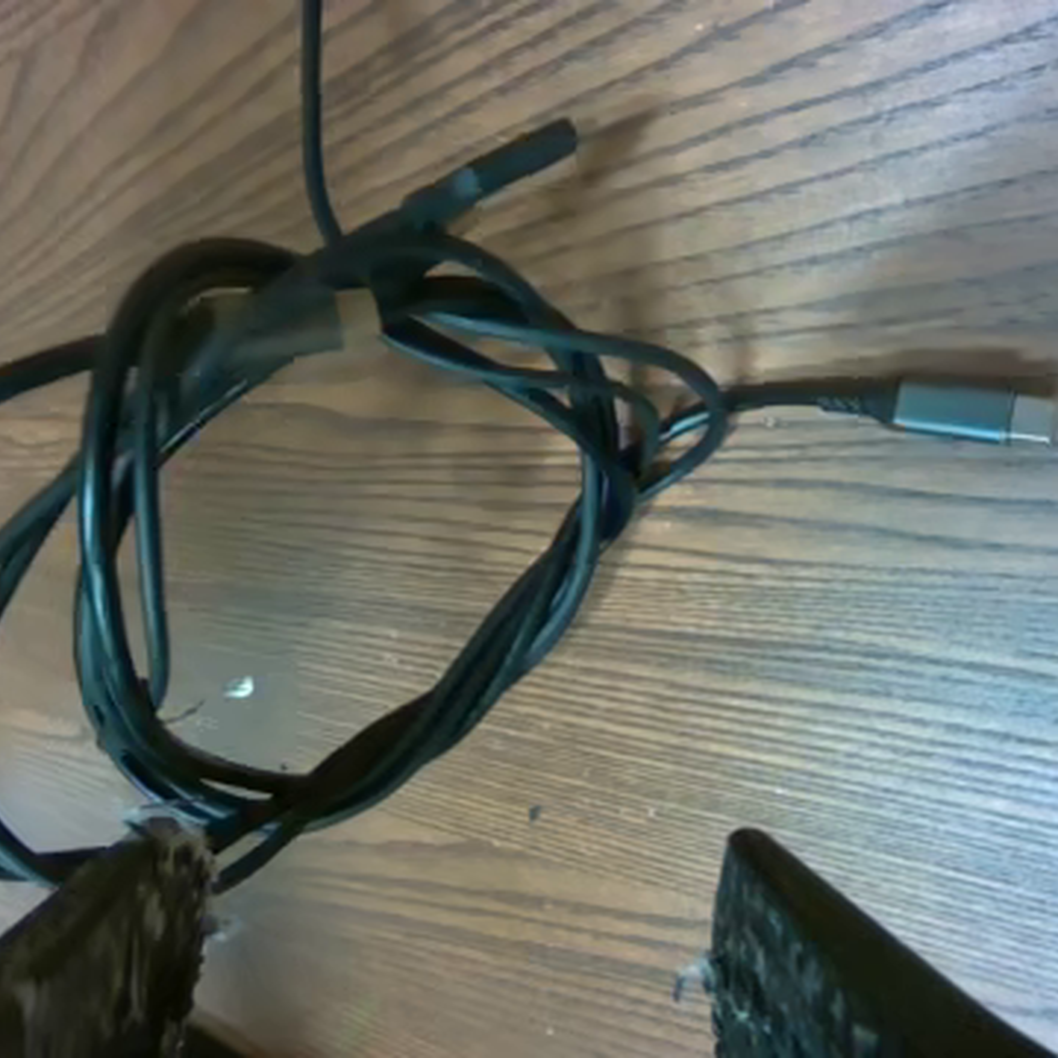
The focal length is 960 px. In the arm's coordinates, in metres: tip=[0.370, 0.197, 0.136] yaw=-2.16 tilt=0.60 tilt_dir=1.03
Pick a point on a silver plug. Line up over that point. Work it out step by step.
Silver plug: at (977, 412)
Spot straight below the gripper: (859, 441)
Error right in the picture: about 0.022 m
Error up in the picture: about 0.011 m
Picture right, in the arm's axes = (cos(yaw), sin(yaw)) = (cos(-2.16), sin(-2.16)) = (-0.556, -0.831)
Picture up, in the arm's axes = (-sin(yaw), cos(yaw)) = (0.831, -0.556)
Move = error right * picture right + error up * picture up = 0.022 * (-0.556, -0.831) + 0.011 * (0.831, -0.556) = (-0.003, -0.024) m
Target = tip + move = (0.370, 0.197) + (-0.003, -0.024) = (0.367, 0.173) m
Length of the move = sqrt((-0.003)^2 + (-0.024)^2) = 0.024 m
Lined up before moving (within 0.02 m)? 0.024 >= 0.02, so no
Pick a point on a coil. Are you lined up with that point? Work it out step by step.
Coil: at (553, 601)
Spot straight below the gripper: (859, 441)
Error right in the picture: about -0.059 m
Error up in the picture: about -0.048 m
Picture right, in the arm's axes = (cos(yaw), sin(yaw)) = (cos(-2.16), sin(-2.16)) = (-0.556, -0.831)
Picture up, in the arm's axes = (-sin(yaw), cos(yaw)) = (0.831, -0.556)
Move = error right * picture right + error up * picture up = -0.059 * (-0.556, -0.831) + (-0.048) * (0.831, -0.556) = (-0.007, 0.076) m
Target = tip + move = (0.370, 0.197) + (-0.007, 0.076) = (0.363, 0.273) m
Length of the move = sqrt((-0.007)^2 + 0.076^2) = 0.076 m
Lined up (within 0.02 m)? 0.076 >= 0.02, so no
